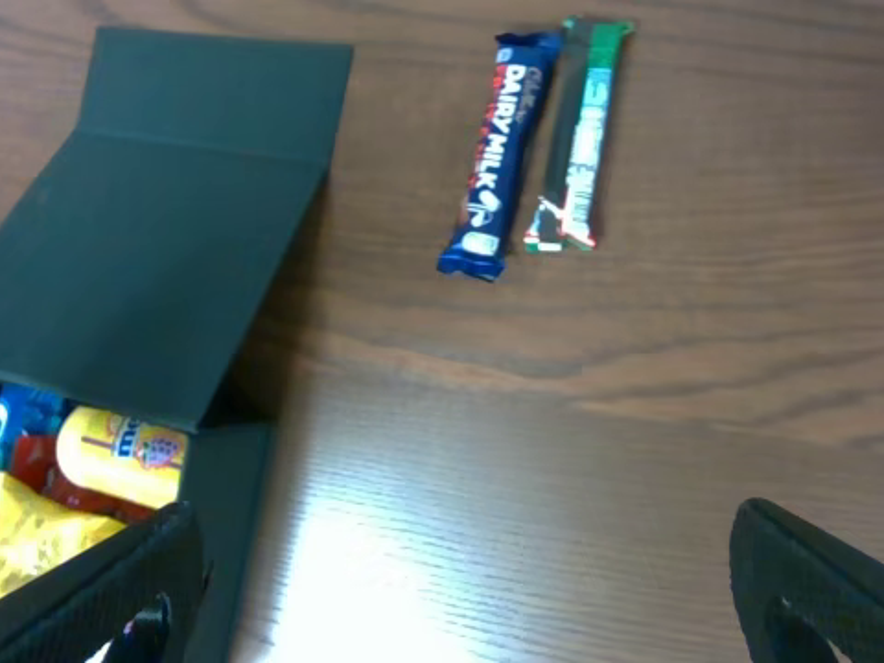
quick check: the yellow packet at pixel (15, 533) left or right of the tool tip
The yellow packet at pixel (15, 533)? left.
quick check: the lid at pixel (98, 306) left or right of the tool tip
The lid at pixel (98, 306)? left.
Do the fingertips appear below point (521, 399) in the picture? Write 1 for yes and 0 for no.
1.
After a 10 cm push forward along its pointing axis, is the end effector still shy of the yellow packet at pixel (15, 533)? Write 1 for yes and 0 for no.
1
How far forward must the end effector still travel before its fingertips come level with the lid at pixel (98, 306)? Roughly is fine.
24 cm forward.
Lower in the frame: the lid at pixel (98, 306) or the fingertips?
The fingertips are lower in the frame.
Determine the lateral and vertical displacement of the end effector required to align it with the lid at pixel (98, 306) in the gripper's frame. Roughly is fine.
Move the gripper 21 cm left and 6 cm down.
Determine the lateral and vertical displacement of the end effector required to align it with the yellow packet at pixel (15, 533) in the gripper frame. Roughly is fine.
Move 26 cm left and 18 cm down.
